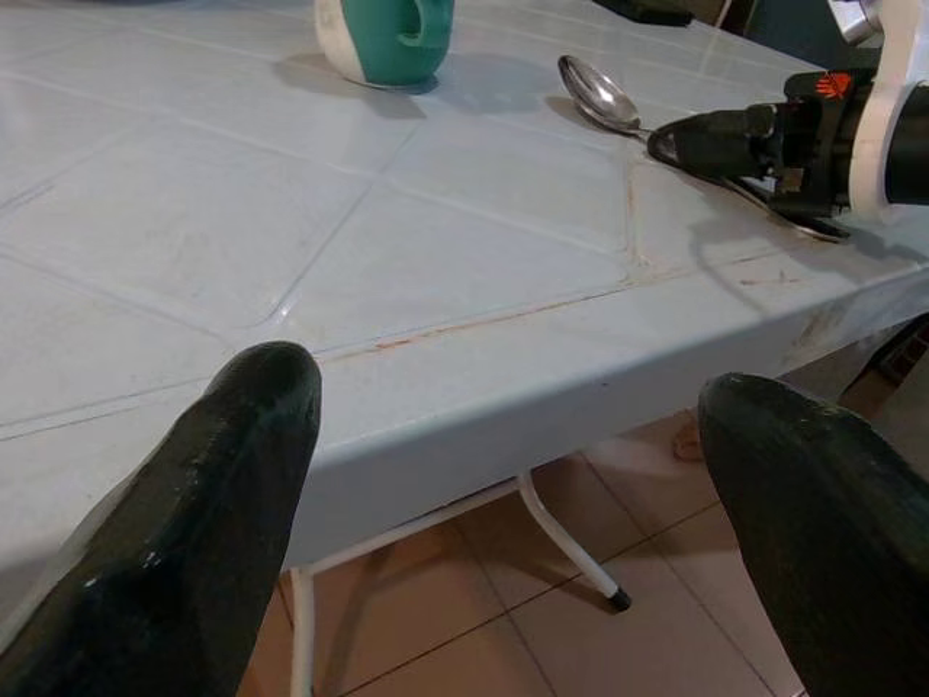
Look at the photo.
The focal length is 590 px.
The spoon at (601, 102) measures 1.0 inches across.
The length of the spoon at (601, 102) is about 2.6 inches.
